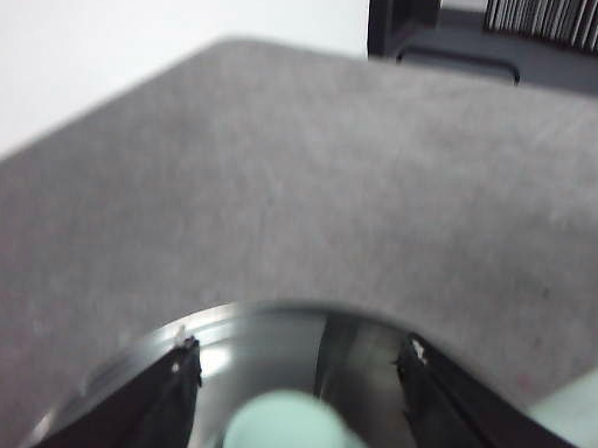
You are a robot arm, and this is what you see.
1. What is the depth value of the spot at pixel (396,239) in centimeters? Round it. Format: JSON
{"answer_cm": 45}
2. The spot at pixel (396,239) from the spot at pixel (16,296), distance in centimeters? Round it. Format: JSON
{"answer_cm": 30}
3. Which is closer to the camera if you compare the spot at pixel (196,379) and the spot at pixel (40,177)? Format: JSON
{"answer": "spot at pixel (196,379)"}
4. Which is closer to where the photo was taken from, the spot at pixel (178,349) or the spot at pixel (16,296)? Format: JSON
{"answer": "spot at pixel (178,349)"}
5. Between the spot at pixel (196,379) and the spot at pixel (33,179), what's the distance in centimeters? Round it. Format: JSON
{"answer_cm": 48}
